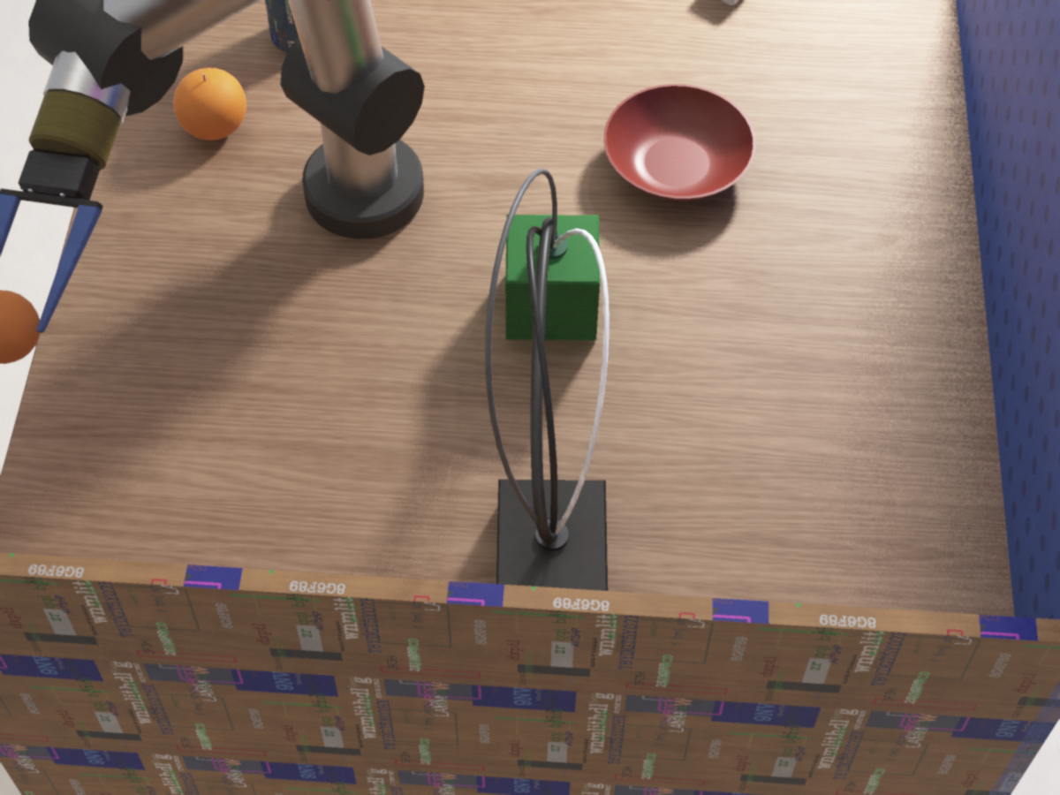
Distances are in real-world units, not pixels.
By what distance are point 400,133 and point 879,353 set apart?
531 millimetres

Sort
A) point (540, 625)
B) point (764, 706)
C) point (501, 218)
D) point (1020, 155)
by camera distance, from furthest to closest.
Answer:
1. point (501, 218)
2. point (1020, 155)
3. point (764, 706)
4. point (540, 625)

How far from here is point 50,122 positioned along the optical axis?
157.1cm

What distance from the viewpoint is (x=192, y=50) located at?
2.00 metres

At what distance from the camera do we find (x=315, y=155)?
1.86m

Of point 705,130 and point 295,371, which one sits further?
point 705,130

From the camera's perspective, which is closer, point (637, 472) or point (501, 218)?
point (637, 472)

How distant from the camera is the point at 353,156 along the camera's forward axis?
177.3cm

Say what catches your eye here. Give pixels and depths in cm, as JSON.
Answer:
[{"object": "bowl", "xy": [679, 141], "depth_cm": 191.8}]

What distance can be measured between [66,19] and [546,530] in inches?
25.02

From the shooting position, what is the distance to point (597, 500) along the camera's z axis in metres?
1.61

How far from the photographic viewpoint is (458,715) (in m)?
1.59

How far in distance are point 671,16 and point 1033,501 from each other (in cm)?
76.7

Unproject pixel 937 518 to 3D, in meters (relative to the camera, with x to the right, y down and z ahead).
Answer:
(0.387, 0.115, 1.662)

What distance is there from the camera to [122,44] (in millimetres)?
1570

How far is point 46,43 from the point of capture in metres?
1.61

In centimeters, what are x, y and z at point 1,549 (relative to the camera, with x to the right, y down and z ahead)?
(-49.4, 14.3, 163.7)

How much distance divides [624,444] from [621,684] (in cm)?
28.1
